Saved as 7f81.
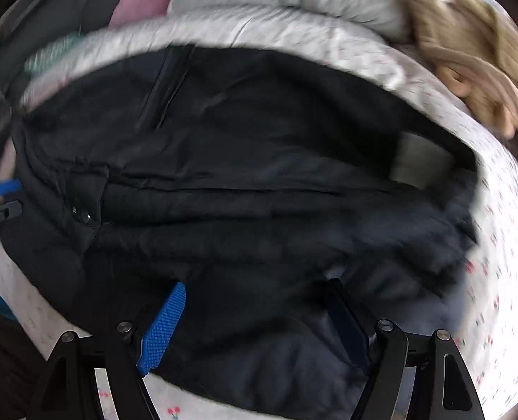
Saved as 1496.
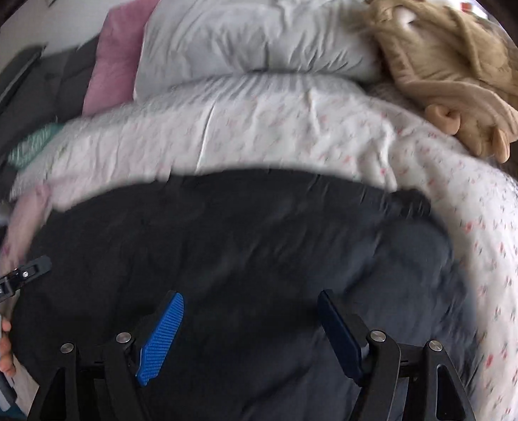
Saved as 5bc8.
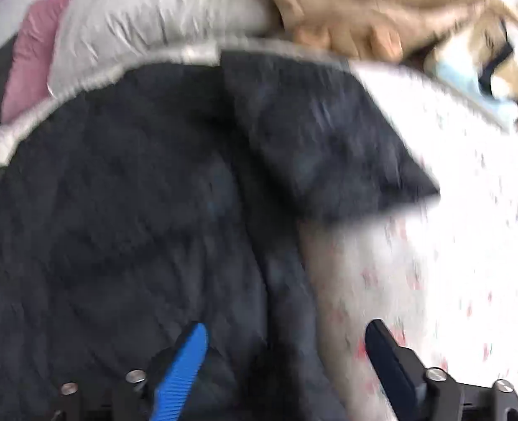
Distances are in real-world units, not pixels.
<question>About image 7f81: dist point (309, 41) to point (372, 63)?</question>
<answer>Looks like 6 inches.</answer>
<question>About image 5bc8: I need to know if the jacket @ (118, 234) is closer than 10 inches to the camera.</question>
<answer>Yes</answer>
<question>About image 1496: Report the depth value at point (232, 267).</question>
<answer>Depth: 6 inches.</answer>
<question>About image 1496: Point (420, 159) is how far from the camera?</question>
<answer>Depth: 11 inches.</answer>
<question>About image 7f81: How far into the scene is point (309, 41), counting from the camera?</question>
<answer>Close to 15 inches.</answer>
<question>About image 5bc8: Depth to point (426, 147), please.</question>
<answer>It's roughly 10 inches from the lens.</answer>
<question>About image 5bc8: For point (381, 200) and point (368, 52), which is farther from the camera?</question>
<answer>I think point (368, 52).</answer>
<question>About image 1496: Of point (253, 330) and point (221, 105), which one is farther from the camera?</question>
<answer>It's point (221, 105).</answer>
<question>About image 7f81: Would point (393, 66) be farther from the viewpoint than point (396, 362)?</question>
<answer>Yes</answer>
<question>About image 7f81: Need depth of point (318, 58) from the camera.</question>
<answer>Roughly 14 inches from the viewpoint.</answer>
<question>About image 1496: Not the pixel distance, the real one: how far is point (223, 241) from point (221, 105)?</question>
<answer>Just about 13 inches.</answer>
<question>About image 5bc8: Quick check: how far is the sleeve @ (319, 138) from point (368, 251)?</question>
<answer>Around 4 inches, point to point.</answer>
